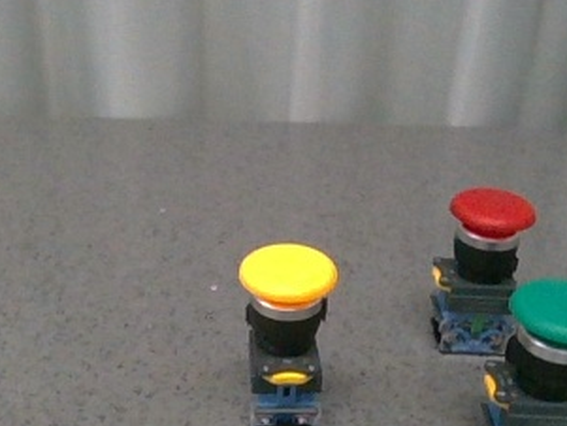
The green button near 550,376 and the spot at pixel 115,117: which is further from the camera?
The spot at pixel 115,117
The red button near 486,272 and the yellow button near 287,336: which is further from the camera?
The red button
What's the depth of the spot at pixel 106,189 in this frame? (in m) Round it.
~0.53 meters
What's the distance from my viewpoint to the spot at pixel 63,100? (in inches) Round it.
~27 inches
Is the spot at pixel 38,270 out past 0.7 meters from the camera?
No
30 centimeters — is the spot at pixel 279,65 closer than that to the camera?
No
